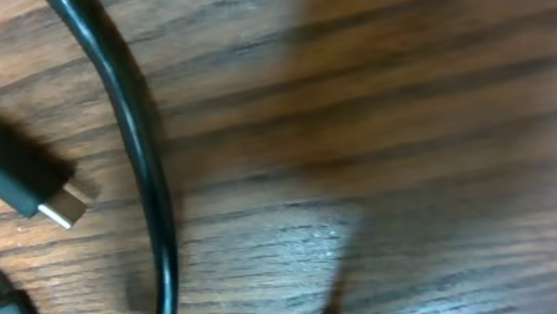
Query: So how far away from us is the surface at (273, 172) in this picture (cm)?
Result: 7.8 cm
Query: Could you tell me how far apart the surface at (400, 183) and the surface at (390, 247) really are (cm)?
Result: 1.4 cm
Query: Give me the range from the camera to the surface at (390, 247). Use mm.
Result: 82 mm
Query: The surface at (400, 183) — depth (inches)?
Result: 3.0 in
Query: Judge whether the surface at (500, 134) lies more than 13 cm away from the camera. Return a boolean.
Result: false
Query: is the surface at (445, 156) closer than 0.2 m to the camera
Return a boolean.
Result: true
